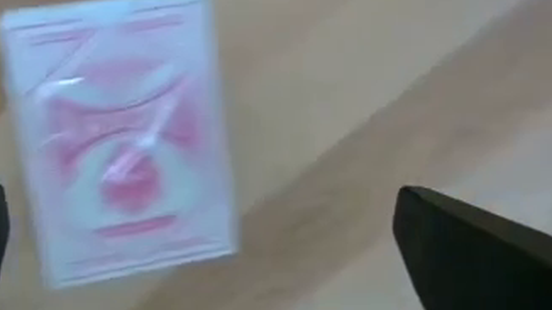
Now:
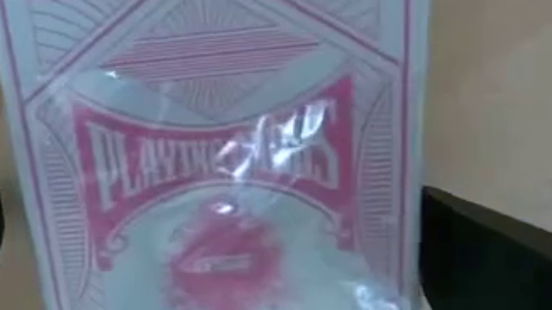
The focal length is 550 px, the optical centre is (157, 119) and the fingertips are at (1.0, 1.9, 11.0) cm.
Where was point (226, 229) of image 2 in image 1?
[130, 159]
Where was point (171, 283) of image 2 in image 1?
[103, 192]
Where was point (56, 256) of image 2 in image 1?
[42, 181]
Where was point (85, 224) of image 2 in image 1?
[56, 161]
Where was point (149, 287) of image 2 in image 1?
[91, 196]
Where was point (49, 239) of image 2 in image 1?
[38, 171]
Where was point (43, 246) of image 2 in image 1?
[38, 179]
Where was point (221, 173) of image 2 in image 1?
[124, 129]
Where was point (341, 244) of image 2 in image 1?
[188, 164]
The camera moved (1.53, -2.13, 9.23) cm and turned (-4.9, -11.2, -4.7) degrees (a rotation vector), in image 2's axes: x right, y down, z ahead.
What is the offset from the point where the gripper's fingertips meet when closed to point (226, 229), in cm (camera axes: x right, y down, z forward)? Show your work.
In image 1: (130, 159)
Lens distortion: small
Corrected for the turn = (130, 159) rotated by (4.9, 11.2, 4.7) degrees = (237, 114)
Parallax in y = 114 − 229 = -115 px
Pixels from centre = 114 − 119 = -5 px
Depth = (focal length × move down − pixels from centre × move ahead) / parallax = (550 × (-2.13) − (-5) × 9.23) / (-115) = (-1171.5 − (-46.15)) / (-115) = -1125.35 / (-115) = 9.8 cm
Right of the camera = (x − centre x) × depth / focal length = (226 − 157) × 9.8 / 550 = 1.2 cm
Down from the camera = (y − centre y) × depth / focal length = (229 − 119) × 9.8 / 550 = 2.0 cm
From the fingertips = (right, down, depth) − fingertips = (1.2, 2.0, 9.8) − (1.0, 1.9, 11.0) = (0.2, 0.1, -1.2) cm
Between the fingers? yes
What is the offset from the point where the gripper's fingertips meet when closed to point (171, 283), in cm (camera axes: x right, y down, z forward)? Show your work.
In image 1: (103, 192)
Lens distortion: small
Corrected for the turn = (103, 192) rotated by (4.9, 11.2, 4.7) degrees = (207, 144)
Parallax in y = 144 − 283 = -139 px
Pixels from centre = 144 − 119 = 25 px
Depth = (focal length × move down − pixels from centre × move ahead) / parallax = (550 × (-2.13) − 25 × 9.23) / (-139) = (-1171.5 − 230.75) / (-139) = -1402.25 / (-139) = 10.1 cm
Right of the camera = (x − centre x) × depth / focal length = (171 − 157) × 10.1 / 550 = 0.3 cm
Down from the camera = (y − centre y) × depth / focal length = (283 − 119) × 10.1 / 550 = 3.0 cm
From the fingertips = (right, down, depth) − fingertips = (0.3, 3.0, 10.1) − (1.0, 1.9, 11.0) = (-0.7, 1.1, -0.9) cm
Between the fingers? yes
